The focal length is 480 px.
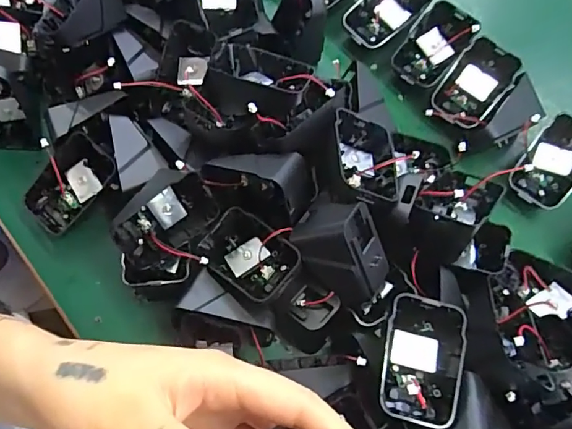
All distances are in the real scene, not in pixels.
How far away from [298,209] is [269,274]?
4.7 cm

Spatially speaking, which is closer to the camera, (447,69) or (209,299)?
(209,299)

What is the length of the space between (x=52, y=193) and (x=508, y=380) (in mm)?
332

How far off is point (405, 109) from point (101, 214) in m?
0.266

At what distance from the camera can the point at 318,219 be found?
302mm

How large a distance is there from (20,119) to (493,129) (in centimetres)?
36.3

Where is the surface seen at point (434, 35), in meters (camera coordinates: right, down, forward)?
(0.126, -0.153, 0.439)

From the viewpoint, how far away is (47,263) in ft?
1.115

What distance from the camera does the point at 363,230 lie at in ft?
0.988

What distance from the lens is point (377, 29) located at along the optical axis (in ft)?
1.456

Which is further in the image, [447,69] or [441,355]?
[447,69]

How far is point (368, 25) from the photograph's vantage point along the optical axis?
44.6cm

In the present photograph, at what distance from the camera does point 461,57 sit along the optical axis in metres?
0.413

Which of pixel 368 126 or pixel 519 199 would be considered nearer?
pixel 368 126

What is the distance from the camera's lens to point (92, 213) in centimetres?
34.9

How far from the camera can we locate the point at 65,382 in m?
0.177

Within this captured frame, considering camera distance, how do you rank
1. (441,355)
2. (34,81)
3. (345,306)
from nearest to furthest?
(441,355), (345,306), (34,81)

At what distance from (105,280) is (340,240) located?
0.573ft

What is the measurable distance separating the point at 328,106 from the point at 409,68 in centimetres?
14.1

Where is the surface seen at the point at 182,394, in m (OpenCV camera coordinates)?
(-0.043, 0.074, 0.188)

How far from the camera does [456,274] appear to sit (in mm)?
327

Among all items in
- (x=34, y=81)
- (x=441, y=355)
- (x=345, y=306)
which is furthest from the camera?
(x=34, y=81)

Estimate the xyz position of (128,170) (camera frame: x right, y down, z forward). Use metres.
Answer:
(-0.109, -0.030, 0.324)
